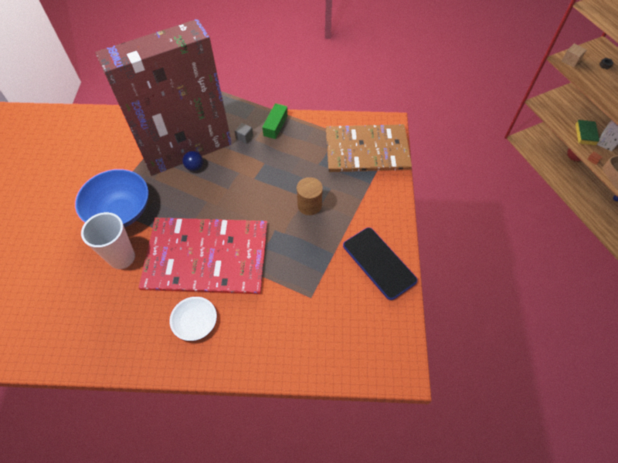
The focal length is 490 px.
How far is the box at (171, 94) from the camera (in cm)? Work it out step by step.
Real size ≈ 18.8 cm
Edge pixels: (122, 114), (217, 76)
Apparent size = √((217 - 122)² + (114 - 76)²) = 102 px
Distance from the camera = focal length · real size / apparent size = 490 · 18.8 / 102 = 90.3 cm
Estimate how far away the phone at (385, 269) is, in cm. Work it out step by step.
Real size ≈ 14.6 cm
Edge pixels: (356, 234), (404, 291)
Apparent size = √((404 - 356)² + (291 - 234)²) = 75 px
Distance from the camera = focal length · real size / apparent size = 490 · 14.6 / 75 = 95.4 cm
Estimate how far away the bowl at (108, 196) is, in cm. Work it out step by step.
Real size ≈ 13.2 cm
Edge pixels: (78, 193), (147, 201)
Apparent size = √((147 - 78)² + (201 - 193)²) = 69 px
Distance from the camera = focal length · real size / apparent size = 490 · 13.2 / 69 = 93.7 cm
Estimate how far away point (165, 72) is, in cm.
87.6
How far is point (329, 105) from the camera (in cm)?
239.7
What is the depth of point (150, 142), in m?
0.985
